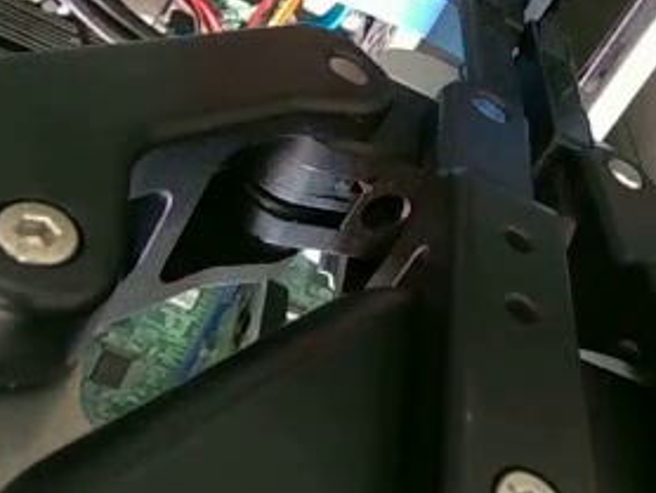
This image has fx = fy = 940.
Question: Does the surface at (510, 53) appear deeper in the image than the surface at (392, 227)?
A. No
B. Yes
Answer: B.

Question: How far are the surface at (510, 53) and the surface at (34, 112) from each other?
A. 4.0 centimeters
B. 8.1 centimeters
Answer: B.

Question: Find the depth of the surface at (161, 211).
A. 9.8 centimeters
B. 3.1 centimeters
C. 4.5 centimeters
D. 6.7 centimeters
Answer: A.

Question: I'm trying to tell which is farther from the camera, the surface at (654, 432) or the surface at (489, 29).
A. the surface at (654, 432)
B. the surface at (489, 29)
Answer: B.

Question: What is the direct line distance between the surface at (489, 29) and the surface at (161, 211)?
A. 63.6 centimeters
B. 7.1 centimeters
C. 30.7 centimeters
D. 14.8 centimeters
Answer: B.

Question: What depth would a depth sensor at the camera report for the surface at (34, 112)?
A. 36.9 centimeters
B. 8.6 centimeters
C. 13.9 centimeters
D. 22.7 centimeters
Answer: B.

